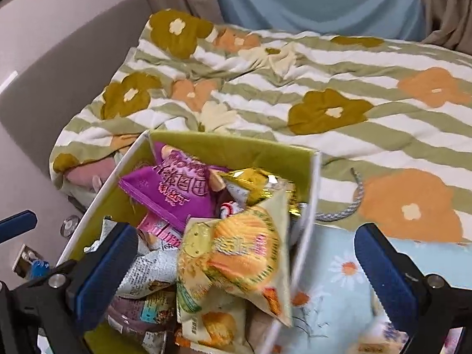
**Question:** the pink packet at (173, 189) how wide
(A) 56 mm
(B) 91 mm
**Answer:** (B) 91 mm

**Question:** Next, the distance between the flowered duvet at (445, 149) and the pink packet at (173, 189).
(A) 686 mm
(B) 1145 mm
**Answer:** (A) 686 mm

